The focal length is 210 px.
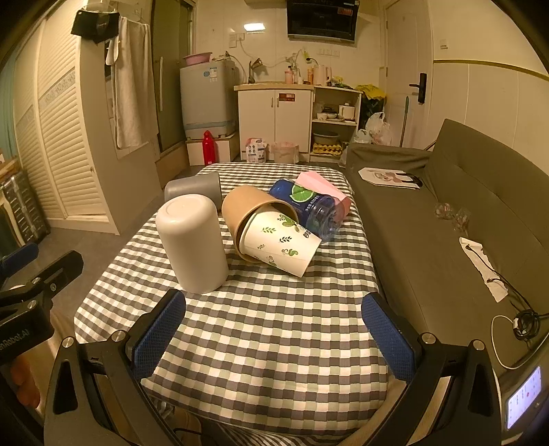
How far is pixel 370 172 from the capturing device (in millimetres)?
1059

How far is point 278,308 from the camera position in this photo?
223mm

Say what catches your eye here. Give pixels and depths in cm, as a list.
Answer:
- pink packet (322, 186): 34.4 cm
- green sofa (446, 223): 71.0 cm
- white cup (192, 244): 19.7 cm
- grey cup (194, 188): 33.7 cm
- leaf-printed paper cup (280, 240): 23.1 cm
- table (267, 325): 20.5 cm

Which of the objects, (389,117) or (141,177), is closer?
(141,177)

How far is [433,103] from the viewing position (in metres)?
0.957

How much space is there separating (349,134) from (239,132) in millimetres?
1184

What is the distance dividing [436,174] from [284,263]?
1.158 metres

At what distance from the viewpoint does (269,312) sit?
219mm

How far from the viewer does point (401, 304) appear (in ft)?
1.665

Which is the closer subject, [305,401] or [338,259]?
[305,401]

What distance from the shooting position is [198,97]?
1643mm

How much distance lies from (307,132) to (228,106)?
0.823 m

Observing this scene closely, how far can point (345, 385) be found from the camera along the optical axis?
147 mm

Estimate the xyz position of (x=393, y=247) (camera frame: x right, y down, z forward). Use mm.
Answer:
(388, 58, 611)

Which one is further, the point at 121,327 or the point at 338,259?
the point at 338,259

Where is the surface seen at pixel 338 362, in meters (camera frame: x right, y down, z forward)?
(0.061, 0.127, 0.168)

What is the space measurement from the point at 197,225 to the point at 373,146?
1215mm

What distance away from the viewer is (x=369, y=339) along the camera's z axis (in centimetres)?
18.3
